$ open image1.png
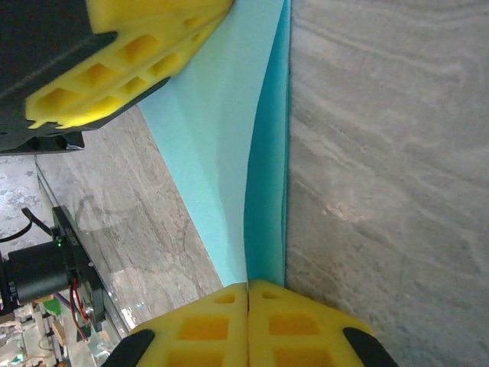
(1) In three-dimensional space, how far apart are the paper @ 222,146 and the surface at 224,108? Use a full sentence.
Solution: Between the paper @ 222,146 and the surface at 224,108, the distance is 0.5 inches.
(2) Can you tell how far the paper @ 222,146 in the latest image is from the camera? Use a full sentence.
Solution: The depth at the paper @ 222,146 in the latest image is 3.8 inches.
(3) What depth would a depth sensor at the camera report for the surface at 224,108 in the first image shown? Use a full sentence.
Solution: The camera is separated from the surface at 224,108 in the first image shown by 3.6 inches.
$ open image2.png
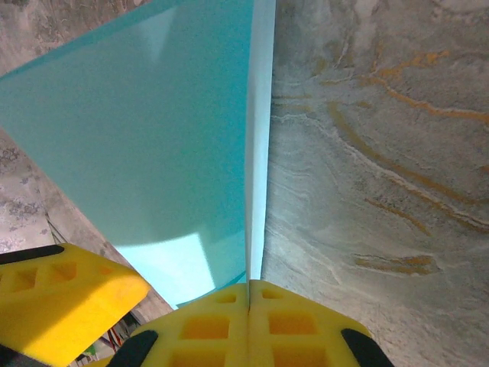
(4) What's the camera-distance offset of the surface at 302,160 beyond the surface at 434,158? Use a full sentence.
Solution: Depth-wise, the surface at 302,160 exceeds the surface at 434,158 by 1.1 inches.
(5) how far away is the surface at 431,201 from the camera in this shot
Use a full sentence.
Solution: Looking through the camera, the surface at 431,201 is about 2.9 inches away.
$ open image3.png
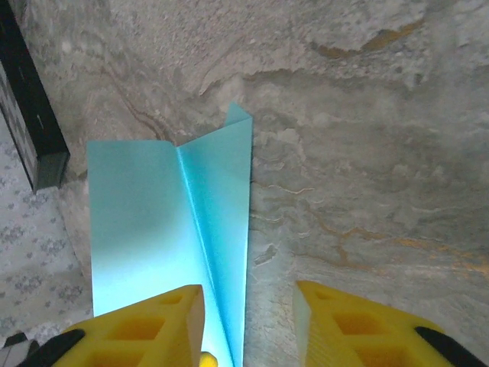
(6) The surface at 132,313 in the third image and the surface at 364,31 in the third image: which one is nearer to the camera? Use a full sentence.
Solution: When the surface at 132,313 in the third image and the surface at 364,31 in the third image are compared by distance to the camera, the closer is the surface at 132,313 in the third image.
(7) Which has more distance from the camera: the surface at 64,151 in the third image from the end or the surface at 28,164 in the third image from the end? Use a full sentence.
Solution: Comparing how far the surface at 28,164 in the third image from the end and the surface at 64,151 in the third image from the end are from the camera, the farther is the surface at 28,164 in the third image from the end.
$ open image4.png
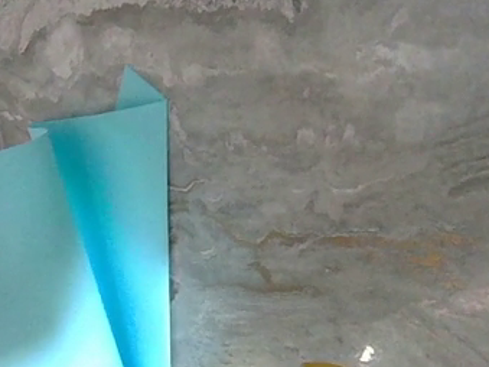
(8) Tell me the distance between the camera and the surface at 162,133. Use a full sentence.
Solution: The surface at 162,133 appears at a camera distance of 6.6 inches.
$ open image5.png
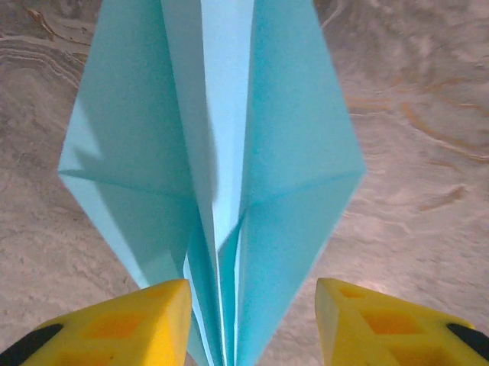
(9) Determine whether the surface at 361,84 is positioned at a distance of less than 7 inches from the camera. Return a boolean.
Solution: True
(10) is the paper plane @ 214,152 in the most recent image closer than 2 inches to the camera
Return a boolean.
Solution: False
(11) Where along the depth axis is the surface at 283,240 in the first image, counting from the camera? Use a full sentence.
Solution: Along the camera's viewing axis, the surface at 283,240 in the first image is 3.3 inches out.
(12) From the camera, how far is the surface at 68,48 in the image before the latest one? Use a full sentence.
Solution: The camera's distance to the surface at 68,48 in the image before the latest one comes out to 7.1 inches.
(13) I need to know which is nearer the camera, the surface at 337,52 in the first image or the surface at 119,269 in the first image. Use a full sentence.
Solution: In the comparison between the surface at 337,52 in the first image and the surface at 119,269 in the first image, the closer to the camera is the surface at 337,52 in the first image.
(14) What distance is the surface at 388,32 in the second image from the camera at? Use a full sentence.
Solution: The camera is separated from the surface at 388,32 in the second image by 2.7 inches.
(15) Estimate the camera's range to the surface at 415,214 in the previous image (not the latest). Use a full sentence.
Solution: The depth of the surface at 415,214 in the previous image (not the latest) is 5.0 inches.
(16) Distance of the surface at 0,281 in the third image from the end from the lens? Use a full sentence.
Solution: The depth at the surface at 0,281 in the third image from the end is 24.0 inches.
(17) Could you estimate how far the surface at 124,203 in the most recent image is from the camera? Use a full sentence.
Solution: From the lens, the surface at 124,203 in the most recent image is about 4.4 inches away.
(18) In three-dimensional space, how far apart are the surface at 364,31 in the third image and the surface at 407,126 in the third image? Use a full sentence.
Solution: The estimated distance from the surface at 407,126 in the third image to the surface at 364,31 in the third image is 1.4 inches.
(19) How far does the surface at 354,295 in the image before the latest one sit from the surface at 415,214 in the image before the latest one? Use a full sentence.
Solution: Taking depth into account, the surface at 415,214 in the image before the latest one and the surface at 354,295 in the image before the latest one are 1.2 inches apart.
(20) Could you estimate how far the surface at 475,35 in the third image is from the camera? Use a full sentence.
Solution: Seen from the camera, the surface at 475,35 in the third image lies at a depth of 3.2 inches.
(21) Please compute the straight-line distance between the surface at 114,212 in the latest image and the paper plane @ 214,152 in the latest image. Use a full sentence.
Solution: Measured point to point, the surface at 114,212 in the latest image and the paper plane @ 214,152 in the latest image are 1.8 inches apart.
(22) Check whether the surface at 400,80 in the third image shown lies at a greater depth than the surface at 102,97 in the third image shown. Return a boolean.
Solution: False
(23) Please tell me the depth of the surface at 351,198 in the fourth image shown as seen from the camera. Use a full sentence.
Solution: By my estimate, the surface at 351,198 in the fourth image shown is 5.4 inches from the camera.
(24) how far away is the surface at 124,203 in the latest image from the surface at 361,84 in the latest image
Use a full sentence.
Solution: The direct distance between the surface at 361,84 in the latest image and the surface at 124,203 in the latest image works out to 4.5 inches.
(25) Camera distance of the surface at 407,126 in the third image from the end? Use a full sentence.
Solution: Measured from the camera, the surface at 407,126 in the third image from the end is 3.9 inches away.
